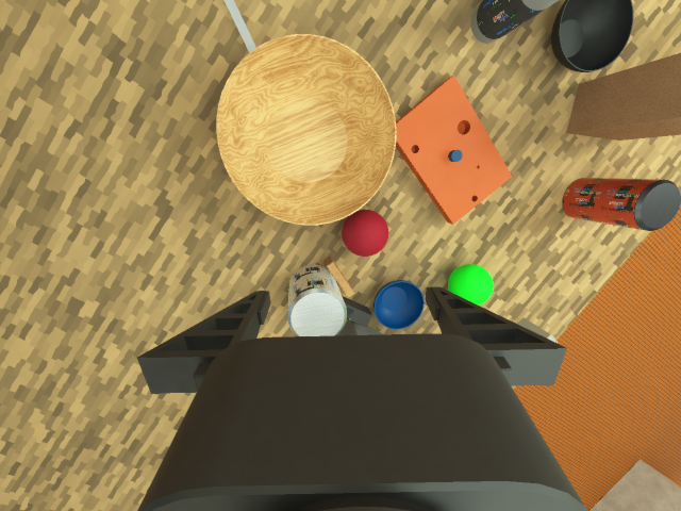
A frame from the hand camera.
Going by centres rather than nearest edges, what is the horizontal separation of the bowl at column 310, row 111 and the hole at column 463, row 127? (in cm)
22.0
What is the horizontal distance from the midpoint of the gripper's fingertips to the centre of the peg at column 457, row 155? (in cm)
21.9
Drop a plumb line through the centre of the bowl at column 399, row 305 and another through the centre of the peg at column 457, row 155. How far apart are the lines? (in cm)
23.5
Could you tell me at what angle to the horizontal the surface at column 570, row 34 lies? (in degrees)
0
